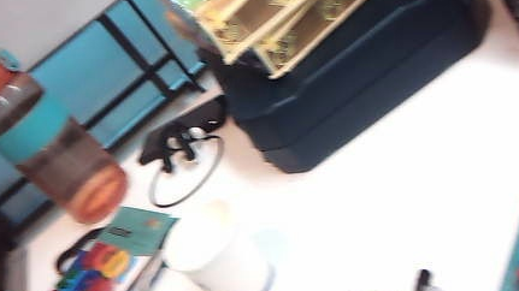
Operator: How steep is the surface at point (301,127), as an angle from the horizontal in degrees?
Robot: approximately 89°
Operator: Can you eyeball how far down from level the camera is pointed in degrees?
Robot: approximately 30°
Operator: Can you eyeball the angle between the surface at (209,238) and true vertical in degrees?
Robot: approximately 89°
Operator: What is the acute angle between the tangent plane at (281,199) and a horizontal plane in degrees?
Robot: approximately 0°
